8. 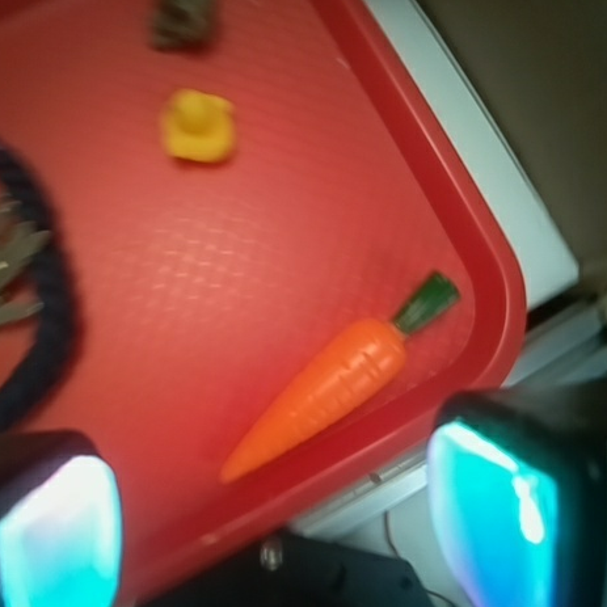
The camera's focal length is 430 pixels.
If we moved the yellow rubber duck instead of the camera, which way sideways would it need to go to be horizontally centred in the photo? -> right
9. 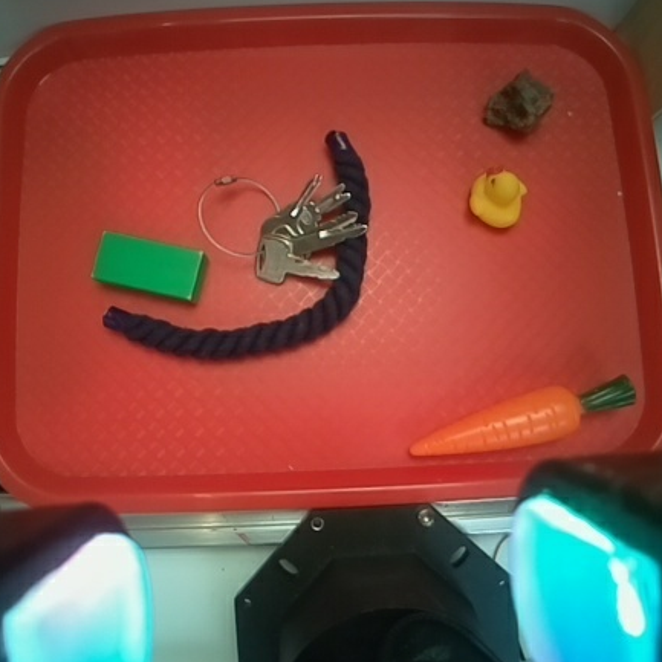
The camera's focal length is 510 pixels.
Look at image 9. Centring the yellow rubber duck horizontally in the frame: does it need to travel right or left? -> left
